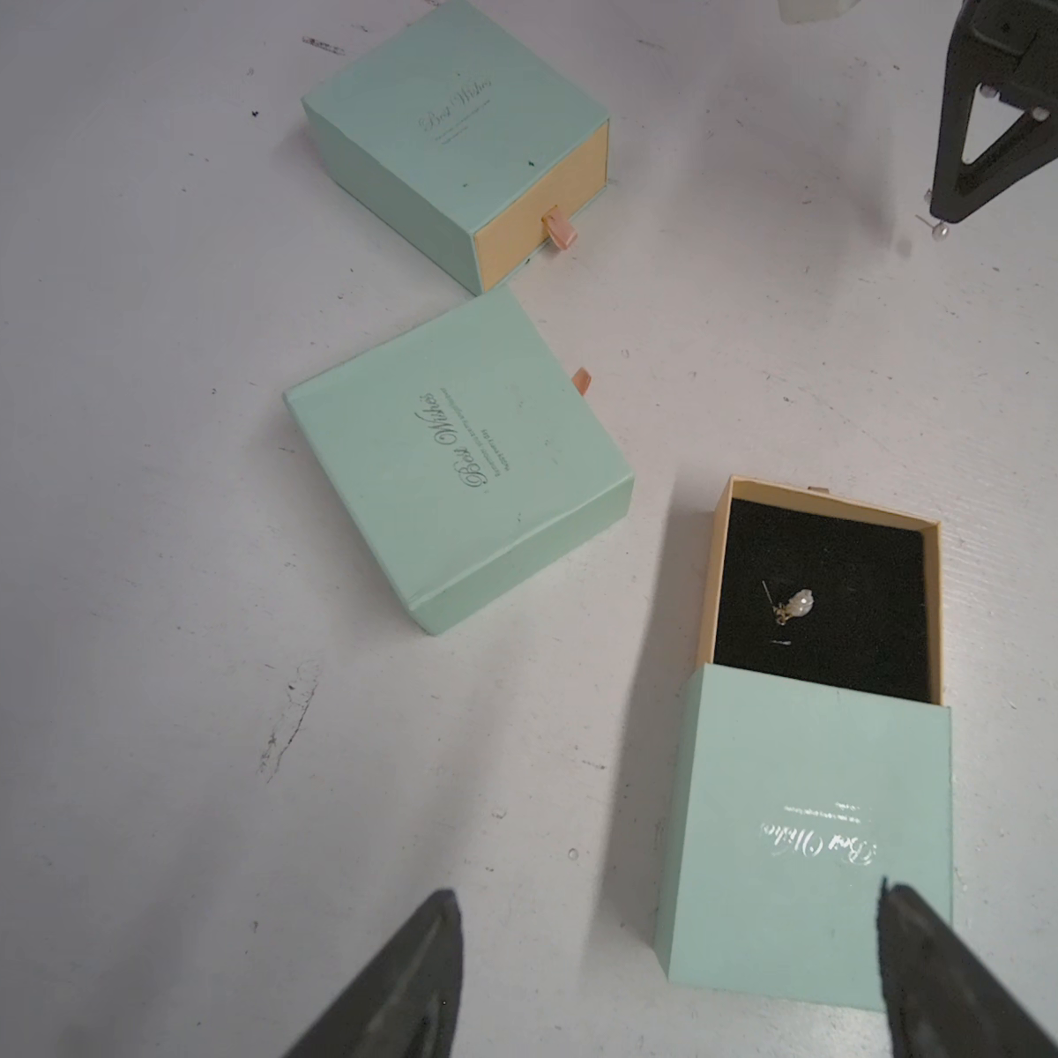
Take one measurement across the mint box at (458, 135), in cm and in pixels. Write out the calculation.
Real size ≈ 9.7 cm
Opposite edges: (361, 57), (550, 210)
Apparent size = √((550 − 361)² + (210 − 57)²) = 243 px
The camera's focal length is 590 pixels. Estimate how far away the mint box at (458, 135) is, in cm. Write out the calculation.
Depth = focal length × real size ÷ apparent size = 590 × 9.7 ÷ 243 = 23.6 cm
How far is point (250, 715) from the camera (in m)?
0.206
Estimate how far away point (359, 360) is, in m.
0.209
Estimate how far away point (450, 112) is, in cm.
24.5
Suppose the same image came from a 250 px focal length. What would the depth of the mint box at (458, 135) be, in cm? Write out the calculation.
Depth = focal length × real size ÷ apparent size = 250 × 9.7 ÷ 243 = 10.0 cm
